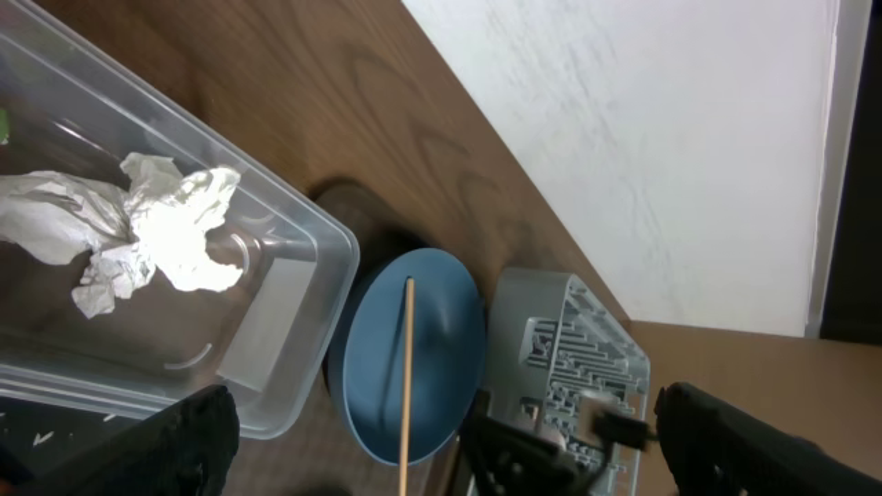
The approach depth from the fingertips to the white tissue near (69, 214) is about 137 mm.
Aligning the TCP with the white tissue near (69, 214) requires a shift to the left.
